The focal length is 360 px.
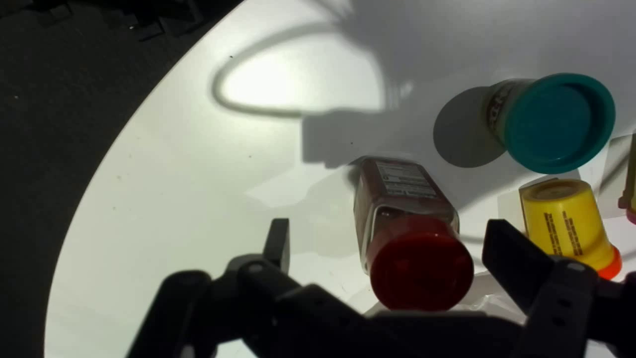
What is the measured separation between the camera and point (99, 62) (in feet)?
3.275

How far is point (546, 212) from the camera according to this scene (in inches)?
8.91

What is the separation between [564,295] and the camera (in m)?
0.094

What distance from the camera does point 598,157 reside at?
9.52 inches

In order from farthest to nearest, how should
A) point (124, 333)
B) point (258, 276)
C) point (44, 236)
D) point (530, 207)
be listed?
point (44, 236) → point (124, 333) → point (530, 207) → point (258, 276)

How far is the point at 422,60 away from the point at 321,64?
6.1 centimetres

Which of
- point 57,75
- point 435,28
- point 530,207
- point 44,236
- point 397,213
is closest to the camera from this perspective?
point 397,213

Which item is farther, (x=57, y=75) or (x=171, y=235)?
(x=57, y=75)

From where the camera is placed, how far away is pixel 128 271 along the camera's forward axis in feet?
0.954

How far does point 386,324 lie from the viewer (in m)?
0.087

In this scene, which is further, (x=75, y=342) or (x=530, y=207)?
(x=75, y=342)

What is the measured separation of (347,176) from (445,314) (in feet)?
0.529

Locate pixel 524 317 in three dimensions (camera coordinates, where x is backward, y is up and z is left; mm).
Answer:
(-292, -109, -165)

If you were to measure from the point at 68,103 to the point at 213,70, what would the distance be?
1.052 metres

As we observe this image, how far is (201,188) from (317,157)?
0.283 ft

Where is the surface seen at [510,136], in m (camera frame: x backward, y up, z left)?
(-0.189, 0.023, -0.099)

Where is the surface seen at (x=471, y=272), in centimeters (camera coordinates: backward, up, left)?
(-14.8, -3.7, -6.2)

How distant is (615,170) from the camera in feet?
0.803

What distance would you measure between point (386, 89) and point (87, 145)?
1127 mm

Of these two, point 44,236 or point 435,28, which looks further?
point 44,236

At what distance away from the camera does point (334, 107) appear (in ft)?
0.768

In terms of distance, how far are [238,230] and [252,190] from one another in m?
0.035

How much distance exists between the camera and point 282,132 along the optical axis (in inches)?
9.52
